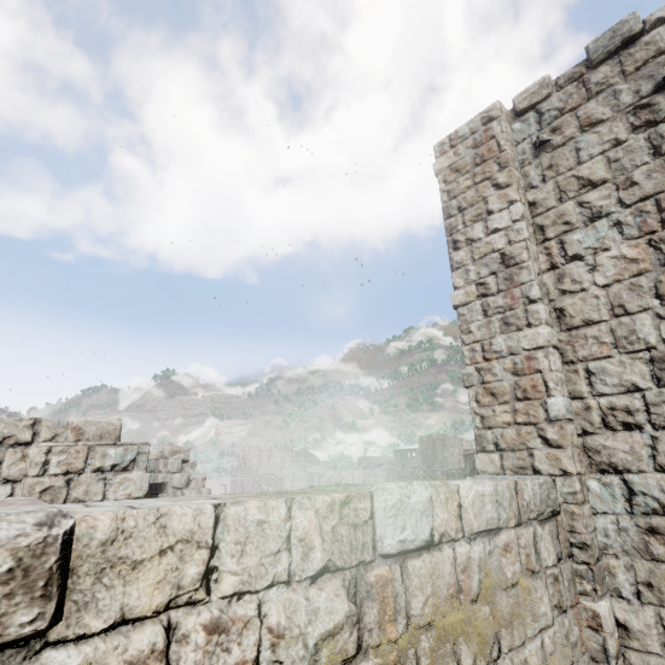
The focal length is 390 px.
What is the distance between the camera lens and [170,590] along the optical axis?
167 centimetres

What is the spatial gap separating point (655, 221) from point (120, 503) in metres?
6.33

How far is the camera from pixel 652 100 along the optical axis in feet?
16.9

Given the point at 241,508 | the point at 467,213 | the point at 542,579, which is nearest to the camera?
the point at 241,508

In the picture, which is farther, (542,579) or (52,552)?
(542,579)

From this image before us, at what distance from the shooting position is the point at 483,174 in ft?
21.3

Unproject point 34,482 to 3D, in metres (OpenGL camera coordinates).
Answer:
(-3.40, -1.72, -4.41)

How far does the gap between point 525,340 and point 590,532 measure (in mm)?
2497

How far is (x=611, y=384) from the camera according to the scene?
192 inches

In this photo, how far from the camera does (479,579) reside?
125 inches

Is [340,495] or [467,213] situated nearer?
[340,495]

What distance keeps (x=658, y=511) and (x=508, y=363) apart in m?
2.34

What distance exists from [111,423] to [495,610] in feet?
16.6

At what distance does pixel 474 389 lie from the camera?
19.4 ft

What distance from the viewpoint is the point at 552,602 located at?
392 centimetres

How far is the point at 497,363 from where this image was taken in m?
5.70

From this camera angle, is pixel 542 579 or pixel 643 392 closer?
pixel 542 579

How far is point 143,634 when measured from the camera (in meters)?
1.56

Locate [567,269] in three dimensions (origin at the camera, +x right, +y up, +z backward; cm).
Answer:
(339, 89, -553)

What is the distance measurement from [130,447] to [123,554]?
162 inches

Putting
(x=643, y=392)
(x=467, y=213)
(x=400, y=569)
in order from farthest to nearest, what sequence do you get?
(x=467, y=213), (x=643, y=392), (x=400, y=569)

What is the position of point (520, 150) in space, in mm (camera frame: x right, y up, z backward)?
(3127, 3004, -6455)

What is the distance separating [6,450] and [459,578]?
5.10m
